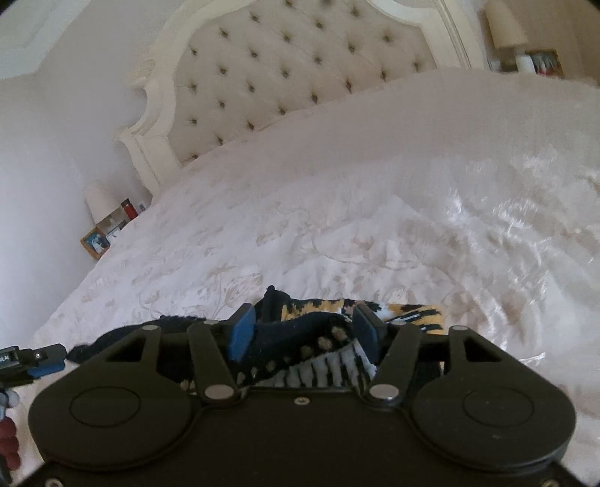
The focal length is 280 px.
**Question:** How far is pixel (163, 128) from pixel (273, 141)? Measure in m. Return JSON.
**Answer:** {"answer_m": 0.701}

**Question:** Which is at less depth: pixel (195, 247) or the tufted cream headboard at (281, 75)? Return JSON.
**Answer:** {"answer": "pixel (195, 247)"}

